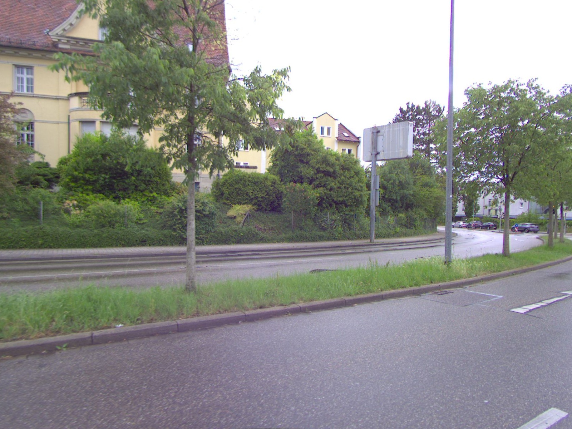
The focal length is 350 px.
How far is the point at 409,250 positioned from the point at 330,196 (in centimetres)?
759

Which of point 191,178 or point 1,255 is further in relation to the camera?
point 1,255

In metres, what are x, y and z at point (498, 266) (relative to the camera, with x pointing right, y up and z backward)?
(6.30, -1.48, -10.66)

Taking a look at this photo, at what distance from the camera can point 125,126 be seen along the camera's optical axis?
5.93m

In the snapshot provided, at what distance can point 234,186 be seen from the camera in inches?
808

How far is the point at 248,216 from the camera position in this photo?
20124 mm

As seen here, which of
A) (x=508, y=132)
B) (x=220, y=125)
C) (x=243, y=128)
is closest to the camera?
(x=220, y=125)

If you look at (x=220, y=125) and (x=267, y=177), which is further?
(x=267, y=177)

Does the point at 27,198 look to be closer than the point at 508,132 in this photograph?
No

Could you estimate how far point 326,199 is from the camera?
2305 cm

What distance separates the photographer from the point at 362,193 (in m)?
24.5

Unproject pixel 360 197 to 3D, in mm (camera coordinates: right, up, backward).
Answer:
(5013, 1134, -24061)

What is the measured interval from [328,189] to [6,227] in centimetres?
1675

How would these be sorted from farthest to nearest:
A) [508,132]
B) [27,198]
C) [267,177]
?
[267,177] → [27,198] → [508,132]

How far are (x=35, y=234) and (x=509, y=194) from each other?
56.1ft

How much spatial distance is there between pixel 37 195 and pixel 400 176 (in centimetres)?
2740

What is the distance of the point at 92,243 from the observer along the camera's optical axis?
13.7 m

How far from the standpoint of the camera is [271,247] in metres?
16.3

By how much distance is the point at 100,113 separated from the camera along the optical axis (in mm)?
5682

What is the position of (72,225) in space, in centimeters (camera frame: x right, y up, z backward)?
(-890, -42, -1434)

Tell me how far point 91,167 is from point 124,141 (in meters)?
1.92

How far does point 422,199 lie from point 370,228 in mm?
14365

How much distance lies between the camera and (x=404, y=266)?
838 cm
